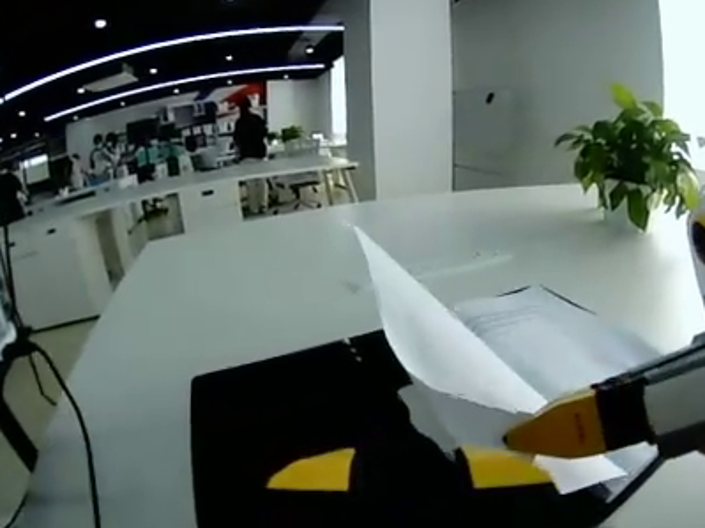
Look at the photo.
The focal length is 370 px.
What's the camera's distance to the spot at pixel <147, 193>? About 7.3 ft
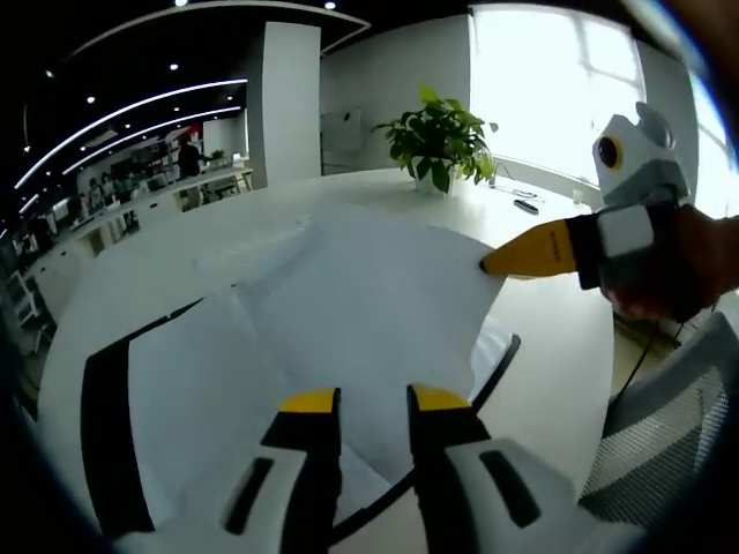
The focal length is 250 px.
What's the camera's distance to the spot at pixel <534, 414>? About 0.5 ft
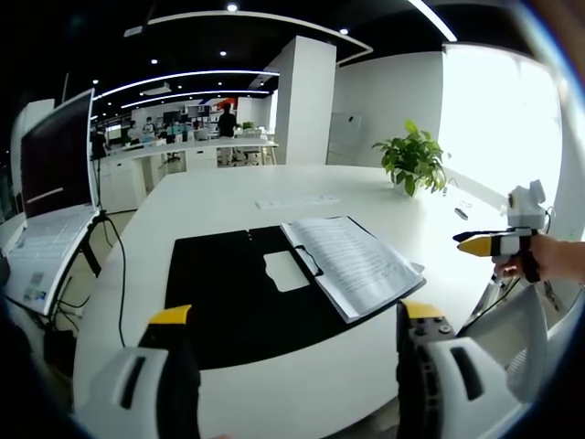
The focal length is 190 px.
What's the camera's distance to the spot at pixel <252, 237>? About 1.5 ft
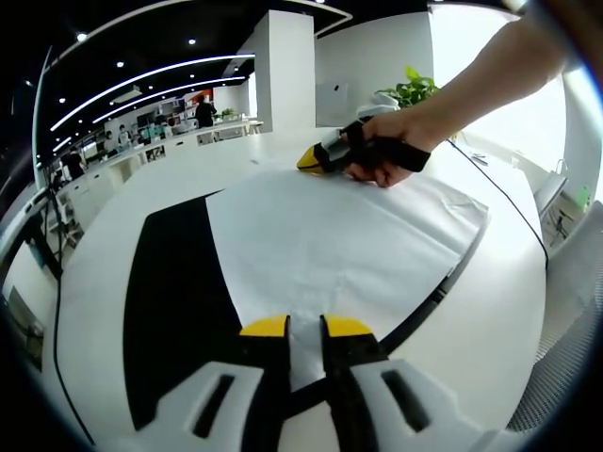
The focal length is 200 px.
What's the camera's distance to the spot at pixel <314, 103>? About 8.7 ft
